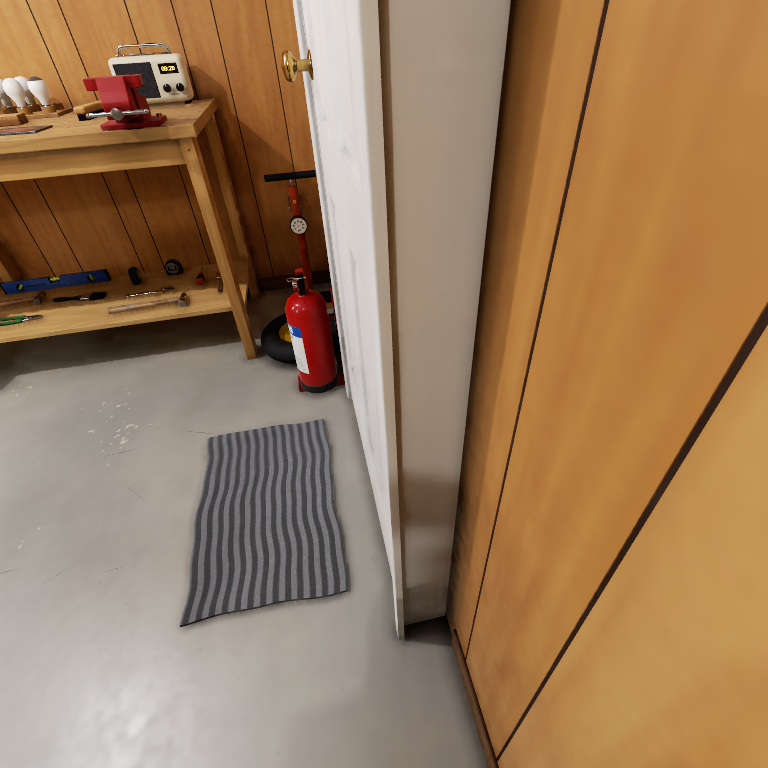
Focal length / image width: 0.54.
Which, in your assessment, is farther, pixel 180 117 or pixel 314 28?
pixel 180 117

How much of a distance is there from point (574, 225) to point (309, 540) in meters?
1.083

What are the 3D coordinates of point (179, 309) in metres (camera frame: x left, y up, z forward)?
(0.845, 0.308, 1.764)

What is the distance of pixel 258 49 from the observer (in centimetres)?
170.3

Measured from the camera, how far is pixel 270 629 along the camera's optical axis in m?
1.005

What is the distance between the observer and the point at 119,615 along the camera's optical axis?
3.433 feet

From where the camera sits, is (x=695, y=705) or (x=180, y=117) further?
(x=180, y=117)

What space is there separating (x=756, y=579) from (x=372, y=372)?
0.606 metres

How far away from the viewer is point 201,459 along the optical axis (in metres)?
1.421

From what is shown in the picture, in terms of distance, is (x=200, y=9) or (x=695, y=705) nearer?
(x=695, y=705)

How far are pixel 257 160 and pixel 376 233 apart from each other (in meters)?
1.887

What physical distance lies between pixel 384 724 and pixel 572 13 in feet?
3.591

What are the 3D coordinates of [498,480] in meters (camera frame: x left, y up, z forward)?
(-0.138, -0.116, 0.515)

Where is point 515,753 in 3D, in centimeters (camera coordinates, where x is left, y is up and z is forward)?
(-19.5, -54.9, 63.4)

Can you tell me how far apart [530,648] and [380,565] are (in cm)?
65.7

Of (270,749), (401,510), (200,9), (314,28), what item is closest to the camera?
(401,510)

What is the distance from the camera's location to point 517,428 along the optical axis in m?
0.436

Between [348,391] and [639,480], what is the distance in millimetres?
1360

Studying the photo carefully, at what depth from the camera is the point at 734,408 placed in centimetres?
19.6

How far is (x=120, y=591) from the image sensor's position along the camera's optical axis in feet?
3.583

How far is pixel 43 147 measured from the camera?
123.6cm

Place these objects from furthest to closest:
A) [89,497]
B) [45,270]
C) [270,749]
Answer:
[45,270] > [89,497] > [270,749]

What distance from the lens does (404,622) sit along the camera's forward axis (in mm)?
987
